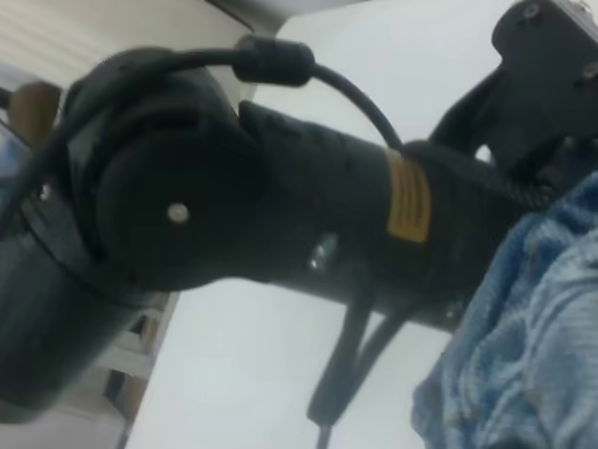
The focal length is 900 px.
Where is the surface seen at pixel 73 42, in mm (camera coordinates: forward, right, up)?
(927, -232, 187)

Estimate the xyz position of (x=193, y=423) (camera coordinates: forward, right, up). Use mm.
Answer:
(706, -84, -158)

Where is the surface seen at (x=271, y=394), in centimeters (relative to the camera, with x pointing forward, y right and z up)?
(61.1, -1.9, -11.7)

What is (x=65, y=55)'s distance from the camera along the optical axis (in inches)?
36.63

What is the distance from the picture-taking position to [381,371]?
1.680 ft

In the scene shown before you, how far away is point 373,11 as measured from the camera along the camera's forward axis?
67.9 cm

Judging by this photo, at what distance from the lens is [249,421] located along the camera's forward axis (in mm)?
626

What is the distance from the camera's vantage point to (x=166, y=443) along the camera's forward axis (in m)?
0.736

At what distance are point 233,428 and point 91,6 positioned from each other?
48.7cm

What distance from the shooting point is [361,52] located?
26.56 inches

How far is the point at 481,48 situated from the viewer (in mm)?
545

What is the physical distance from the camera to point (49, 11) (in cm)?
91.3

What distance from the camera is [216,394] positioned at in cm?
68.4
